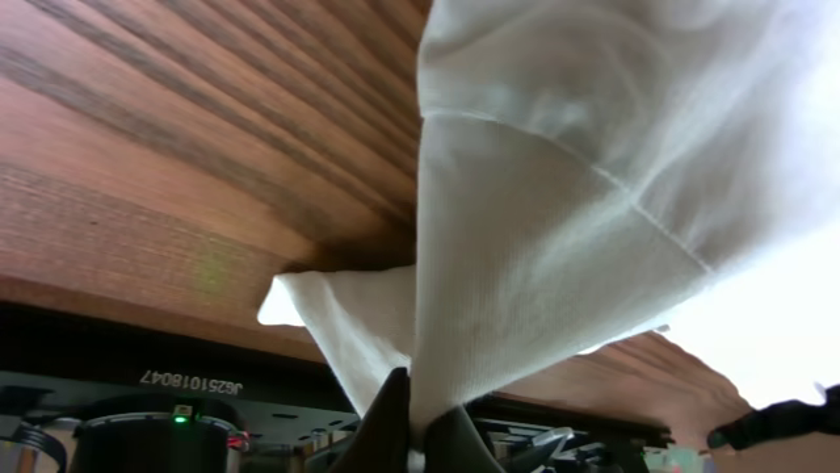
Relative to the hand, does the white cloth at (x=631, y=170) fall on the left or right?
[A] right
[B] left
A
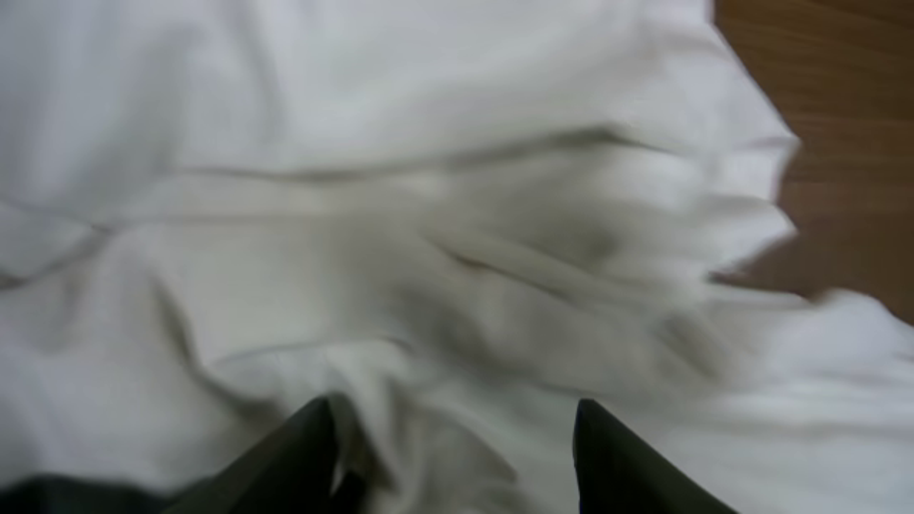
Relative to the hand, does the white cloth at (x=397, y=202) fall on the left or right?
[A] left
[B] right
A
